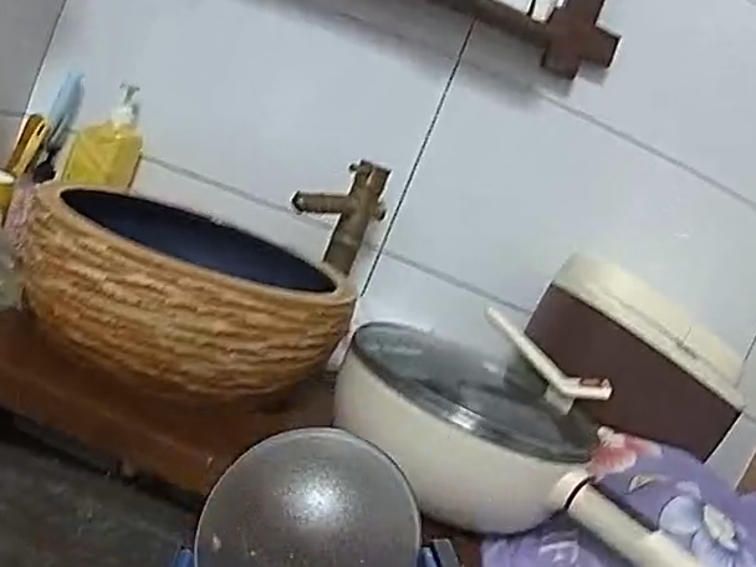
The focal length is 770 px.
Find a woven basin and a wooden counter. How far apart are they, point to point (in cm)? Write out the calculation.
Woven basin: at (178, 307), depth ~ 69.8 cm
Wooden counter: at (4, 369), depth ~ 69.3 cm
Offset in the image plane ~ 18.0 cm
Depth offset = 69.8 - 69.3 = 0.5 cm
Straight-line distance = sqrt(offset in the image plane**2 + depth offset**2) = sqrt(18.0**2 + 0.5**2) = 18.0 cm
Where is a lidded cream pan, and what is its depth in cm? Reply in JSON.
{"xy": [464, 432], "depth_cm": 66.5}
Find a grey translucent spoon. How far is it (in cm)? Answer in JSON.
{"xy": [308, 519], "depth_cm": 13.1}
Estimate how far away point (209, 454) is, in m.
0.693
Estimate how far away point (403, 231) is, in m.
1.078
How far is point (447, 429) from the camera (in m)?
0.670
